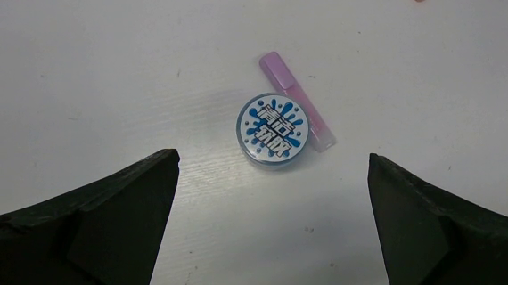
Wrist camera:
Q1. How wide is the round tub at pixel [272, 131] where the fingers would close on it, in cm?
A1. 6 cm wide.

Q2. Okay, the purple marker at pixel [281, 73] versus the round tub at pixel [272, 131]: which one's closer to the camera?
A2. The round tub is the nearer one.

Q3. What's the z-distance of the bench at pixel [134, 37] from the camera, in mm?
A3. 378 mm.

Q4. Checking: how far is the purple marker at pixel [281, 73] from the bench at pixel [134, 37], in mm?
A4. 165 mm

